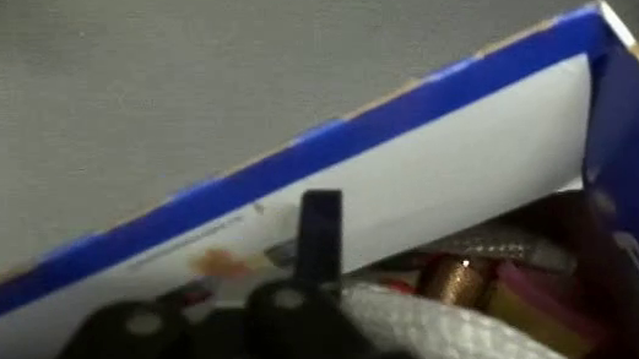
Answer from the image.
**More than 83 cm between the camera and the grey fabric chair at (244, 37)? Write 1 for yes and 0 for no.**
0

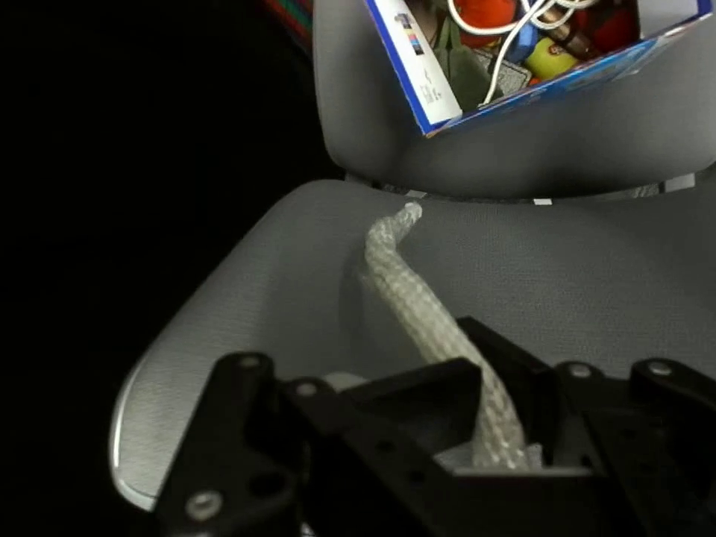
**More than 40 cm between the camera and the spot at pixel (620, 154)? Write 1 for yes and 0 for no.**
1

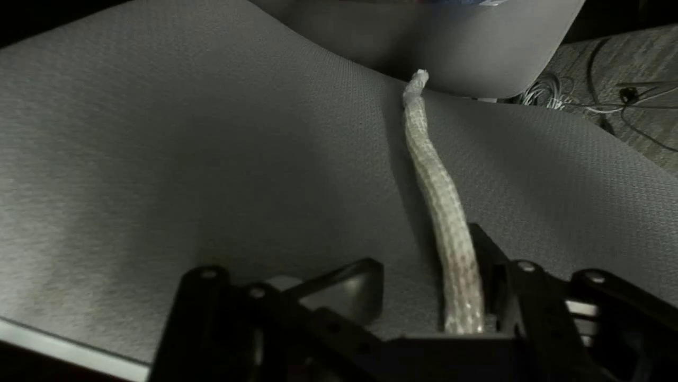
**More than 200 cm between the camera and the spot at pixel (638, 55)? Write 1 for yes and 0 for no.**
0

